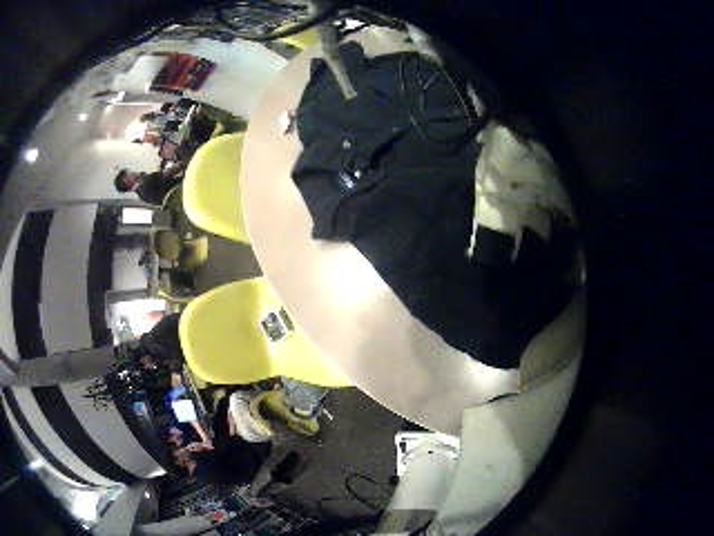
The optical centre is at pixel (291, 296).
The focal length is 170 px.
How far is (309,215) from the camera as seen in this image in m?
0.220

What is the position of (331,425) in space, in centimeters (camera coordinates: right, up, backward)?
(34.1, -106.6, -115.5)

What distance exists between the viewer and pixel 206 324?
678mm

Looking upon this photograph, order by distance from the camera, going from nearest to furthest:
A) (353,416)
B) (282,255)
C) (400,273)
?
(400,273) < (282,255) < (353,416)

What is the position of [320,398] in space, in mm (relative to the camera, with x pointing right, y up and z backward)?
(200, -678, -1006)

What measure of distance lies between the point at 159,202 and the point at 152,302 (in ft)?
21.502

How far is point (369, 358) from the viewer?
18.2 centimetres

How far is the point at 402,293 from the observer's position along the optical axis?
0.139 m

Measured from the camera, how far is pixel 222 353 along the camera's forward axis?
2.279 feet

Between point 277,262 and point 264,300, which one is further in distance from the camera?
point 264,300

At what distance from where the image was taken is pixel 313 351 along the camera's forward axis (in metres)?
0.641

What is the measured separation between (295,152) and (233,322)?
70.7cm

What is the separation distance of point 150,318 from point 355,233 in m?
7.867

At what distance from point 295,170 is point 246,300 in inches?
25.63

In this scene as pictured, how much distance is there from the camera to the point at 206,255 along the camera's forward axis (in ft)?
8.019

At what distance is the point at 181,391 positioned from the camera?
131.9 centimetres

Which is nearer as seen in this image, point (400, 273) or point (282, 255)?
point (400, 273)

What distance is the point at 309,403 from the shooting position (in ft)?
3.407

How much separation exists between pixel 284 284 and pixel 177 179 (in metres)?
1.817

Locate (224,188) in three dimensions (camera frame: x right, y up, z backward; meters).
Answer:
(-0.205, 0.338, -0.441)

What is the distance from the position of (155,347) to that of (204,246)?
180.3 centimetres

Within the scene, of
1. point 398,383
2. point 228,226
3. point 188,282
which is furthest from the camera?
point 188,282

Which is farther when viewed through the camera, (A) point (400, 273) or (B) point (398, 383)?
(B) point (398, 383)
